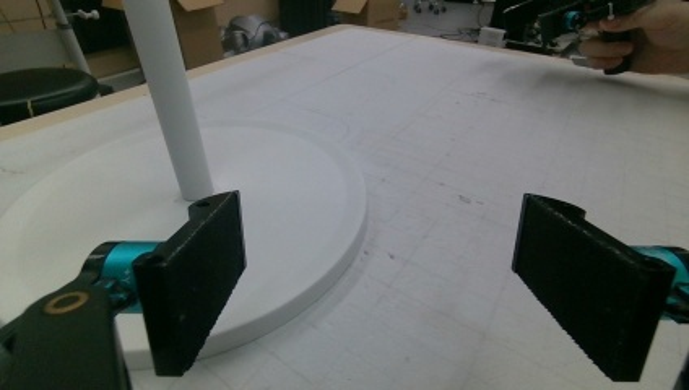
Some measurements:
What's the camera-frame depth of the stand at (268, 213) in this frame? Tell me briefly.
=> I'd say 7.8 inches.
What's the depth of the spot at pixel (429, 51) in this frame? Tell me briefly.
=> Roughly 20.9 inches from the viewpoint.
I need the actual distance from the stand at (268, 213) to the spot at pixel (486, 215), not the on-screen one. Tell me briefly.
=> About 5.1 inches, straight-line.
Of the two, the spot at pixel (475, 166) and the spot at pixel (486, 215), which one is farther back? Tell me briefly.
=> The spot at pixel (475, 166) is the more distant one.
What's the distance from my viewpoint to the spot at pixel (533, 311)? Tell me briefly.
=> Estimated at 6.3 inches.
